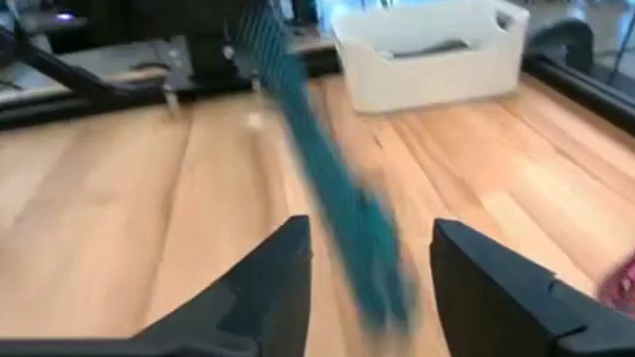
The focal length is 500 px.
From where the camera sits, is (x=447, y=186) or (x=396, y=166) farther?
(x=396, y=166)

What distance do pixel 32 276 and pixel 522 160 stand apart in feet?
1.25

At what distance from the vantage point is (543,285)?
0.242 ft

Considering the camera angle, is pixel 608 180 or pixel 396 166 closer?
pixel 608 180

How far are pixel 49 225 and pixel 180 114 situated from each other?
217 mm

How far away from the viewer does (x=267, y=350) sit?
2.53 inches

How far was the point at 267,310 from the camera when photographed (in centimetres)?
6.6

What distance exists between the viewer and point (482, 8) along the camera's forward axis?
1.889 ft

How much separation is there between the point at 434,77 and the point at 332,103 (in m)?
0.12

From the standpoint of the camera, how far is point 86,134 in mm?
576

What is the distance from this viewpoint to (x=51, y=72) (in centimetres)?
60.0

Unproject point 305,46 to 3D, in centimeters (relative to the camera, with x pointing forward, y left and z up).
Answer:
(68.2, 1.5, 18.3)

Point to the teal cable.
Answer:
[333, 207]

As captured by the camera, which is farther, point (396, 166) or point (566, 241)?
point (396, 166)

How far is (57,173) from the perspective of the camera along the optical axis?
0.49 meters

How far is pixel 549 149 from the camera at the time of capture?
0.41m

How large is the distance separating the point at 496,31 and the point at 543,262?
1.127 feet

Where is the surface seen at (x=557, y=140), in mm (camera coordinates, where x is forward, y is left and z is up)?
(424, -208, 33)
